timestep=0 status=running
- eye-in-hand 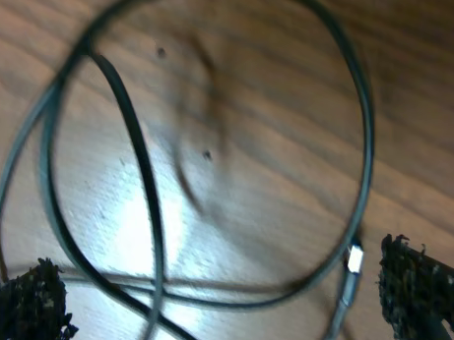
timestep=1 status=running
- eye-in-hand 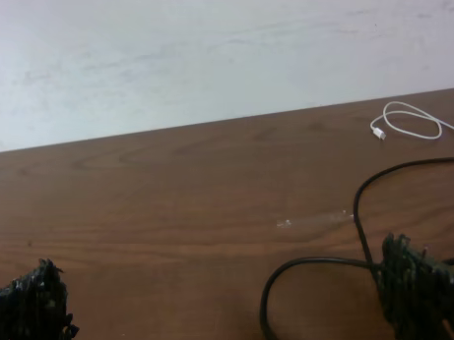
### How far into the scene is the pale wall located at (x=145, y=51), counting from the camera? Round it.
56 centimetres.

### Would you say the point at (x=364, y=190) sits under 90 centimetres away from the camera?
Yes.

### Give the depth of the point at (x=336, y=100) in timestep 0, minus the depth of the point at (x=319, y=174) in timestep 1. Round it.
-27 centimetres.

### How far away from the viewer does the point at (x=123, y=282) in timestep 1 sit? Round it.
32 centimetres.

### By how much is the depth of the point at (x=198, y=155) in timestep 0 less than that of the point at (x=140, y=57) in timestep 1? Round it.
40 centimetres.

